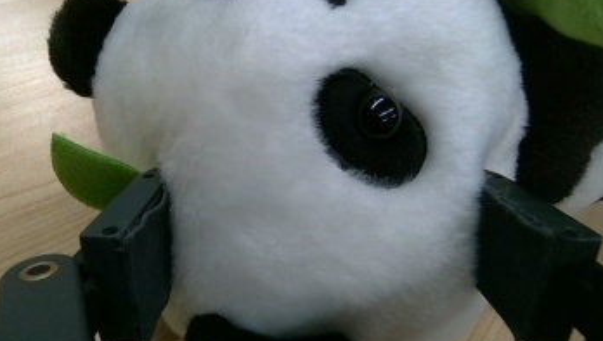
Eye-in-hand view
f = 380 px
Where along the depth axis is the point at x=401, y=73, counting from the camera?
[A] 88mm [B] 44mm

A

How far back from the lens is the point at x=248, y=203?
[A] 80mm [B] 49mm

A

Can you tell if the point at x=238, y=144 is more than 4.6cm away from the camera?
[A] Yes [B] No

A

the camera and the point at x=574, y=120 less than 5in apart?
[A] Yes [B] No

A

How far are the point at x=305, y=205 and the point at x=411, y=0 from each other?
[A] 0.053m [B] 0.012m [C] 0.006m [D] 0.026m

A

